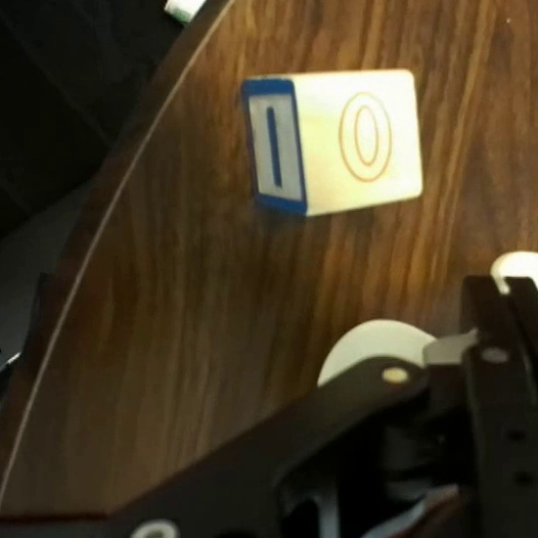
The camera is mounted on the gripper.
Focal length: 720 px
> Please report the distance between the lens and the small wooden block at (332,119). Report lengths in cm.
It's 15.7 cm away.
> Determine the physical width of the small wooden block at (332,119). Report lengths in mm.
Maybe 41 mm.
